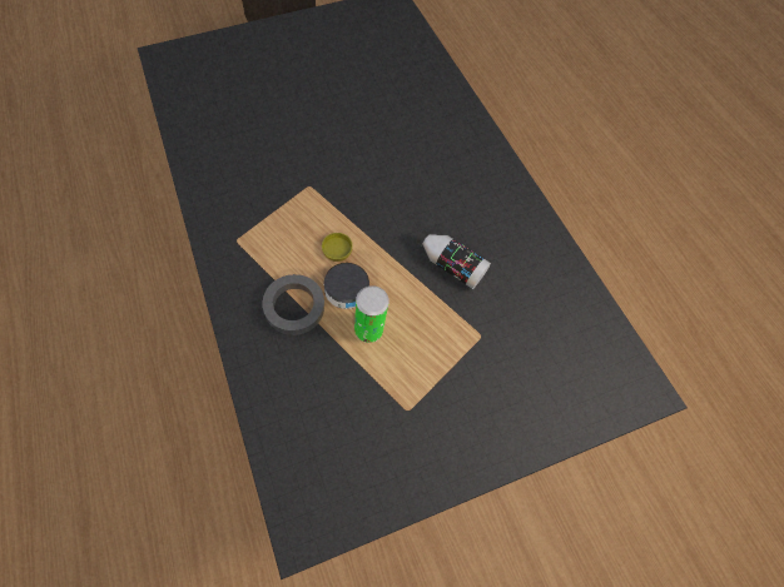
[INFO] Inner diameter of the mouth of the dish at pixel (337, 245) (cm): 6 centimetres
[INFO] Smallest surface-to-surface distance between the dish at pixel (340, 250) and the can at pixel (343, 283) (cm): 2 centimetres
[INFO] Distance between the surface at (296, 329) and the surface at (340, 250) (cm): 19 centimetres
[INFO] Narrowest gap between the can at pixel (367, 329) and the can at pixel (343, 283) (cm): 2 centimetres
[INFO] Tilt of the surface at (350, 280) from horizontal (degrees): 0°
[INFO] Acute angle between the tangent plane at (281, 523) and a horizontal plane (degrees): 0°
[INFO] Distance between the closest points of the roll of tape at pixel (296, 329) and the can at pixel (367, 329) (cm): 6 centimetres
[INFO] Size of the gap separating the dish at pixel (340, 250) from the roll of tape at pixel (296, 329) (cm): 6 centimetres
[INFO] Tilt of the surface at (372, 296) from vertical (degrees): 90°
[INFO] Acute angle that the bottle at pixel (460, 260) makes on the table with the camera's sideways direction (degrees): 37°
